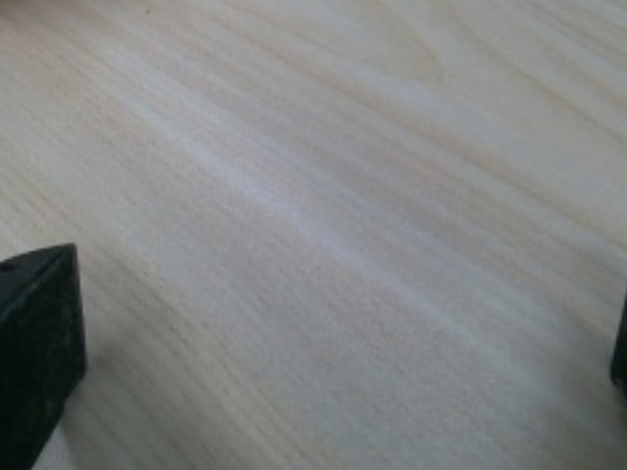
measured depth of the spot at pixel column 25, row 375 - 6.9 centimeters
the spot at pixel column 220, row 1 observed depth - 13.7 centimeters
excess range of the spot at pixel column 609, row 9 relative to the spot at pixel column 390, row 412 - 4.3 centimeters
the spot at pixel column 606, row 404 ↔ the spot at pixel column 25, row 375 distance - 8.9 centimeters
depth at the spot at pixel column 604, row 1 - 14.0 centimeters
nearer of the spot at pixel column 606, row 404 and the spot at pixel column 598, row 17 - the spot at pixel column 606, row 404
